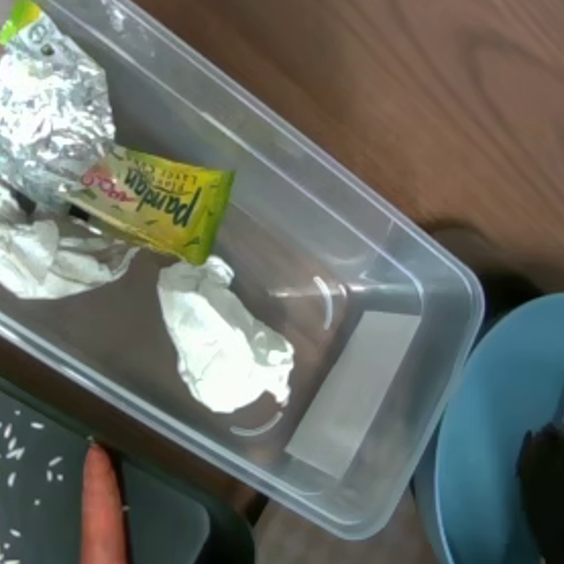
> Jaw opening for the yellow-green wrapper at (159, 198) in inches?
2.7 inches
